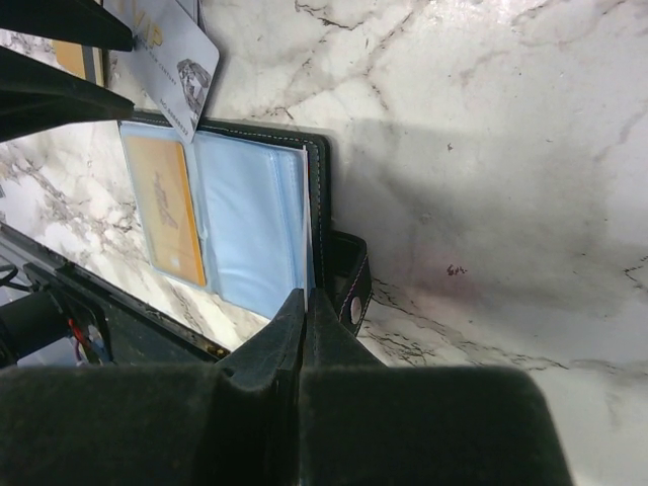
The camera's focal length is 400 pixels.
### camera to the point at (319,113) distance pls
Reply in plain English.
The point at (319,113) is at a depth of 15.4 centimetres.

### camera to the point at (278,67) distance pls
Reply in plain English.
The point at (278,67) is at a depth of 15.7 centimetres.

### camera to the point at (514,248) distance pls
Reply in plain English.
The point at (514,248) is at a depth of 12.8 centimetres.

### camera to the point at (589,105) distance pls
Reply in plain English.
The point at (589,105) is at a depth of 10.2 centimetres.

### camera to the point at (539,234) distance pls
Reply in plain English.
The point at (539,234) is at a depth of 12.2 centimetres.

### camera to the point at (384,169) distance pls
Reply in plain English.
The point at (384,169) is at a depth of 14.6 centimetres.

